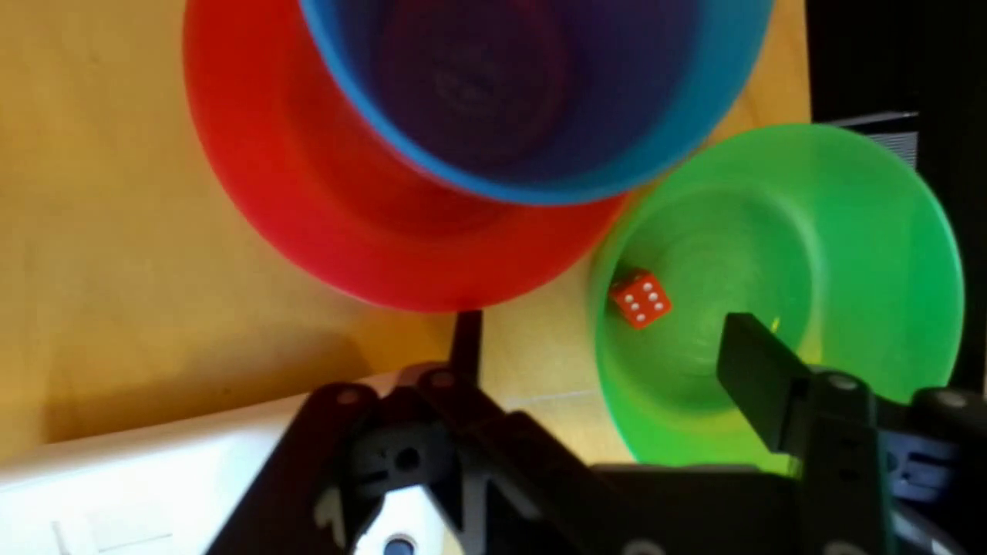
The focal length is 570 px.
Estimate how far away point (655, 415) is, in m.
0.21
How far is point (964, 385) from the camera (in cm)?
33.2
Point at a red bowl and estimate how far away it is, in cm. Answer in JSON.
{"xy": [370, 255], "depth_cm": 17.1}
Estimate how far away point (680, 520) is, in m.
0.08
